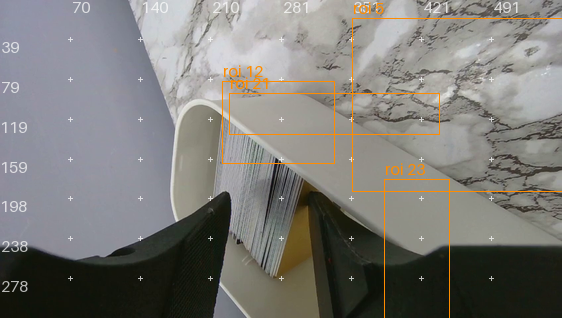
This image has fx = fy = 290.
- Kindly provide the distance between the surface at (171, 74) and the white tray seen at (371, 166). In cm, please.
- 24.9cm
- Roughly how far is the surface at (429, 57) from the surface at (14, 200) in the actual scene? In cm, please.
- 33.8cm
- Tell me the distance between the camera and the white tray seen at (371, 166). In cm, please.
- 13.3cm
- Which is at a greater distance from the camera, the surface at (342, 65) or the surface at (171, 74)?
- the surface at (171, 74)
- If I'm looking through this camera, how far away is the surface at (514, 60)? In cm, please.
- 11.9cm
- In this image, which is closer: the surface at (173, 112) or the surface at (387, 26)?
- the surface at (387, 26)
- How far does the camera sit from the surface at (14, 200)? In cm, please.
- 25.0cm
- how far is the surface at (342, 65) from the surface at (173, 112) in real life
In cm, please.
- 21.2cm
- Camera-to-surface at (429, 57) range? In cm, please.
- 14.0cm
